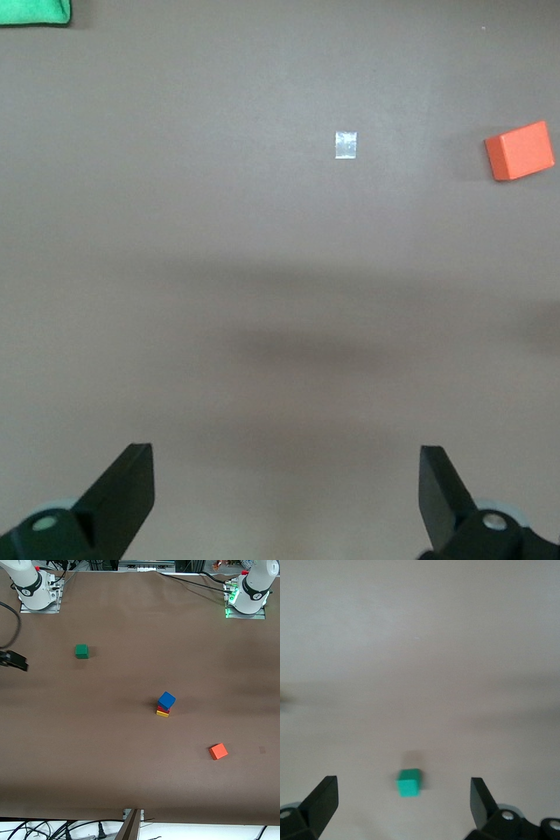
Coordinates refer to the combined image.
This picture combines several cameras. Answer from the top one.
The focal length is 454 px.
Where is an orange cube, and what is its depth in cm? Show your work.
Position in the image: (518, 150)
Opposite edges: (512, 130), (528, 175)
Apparent span = √((528 - 512)² + (175 - 130)²) = 48 px
Real span ≈ 5.1 cm
Depth = focal length × real span / apparent span = 454 × 5.1 / 48 = 48.2 cm
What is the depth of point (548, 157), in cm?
48.1
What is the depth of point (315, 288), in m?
0.567
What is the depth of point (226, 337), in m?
0.584
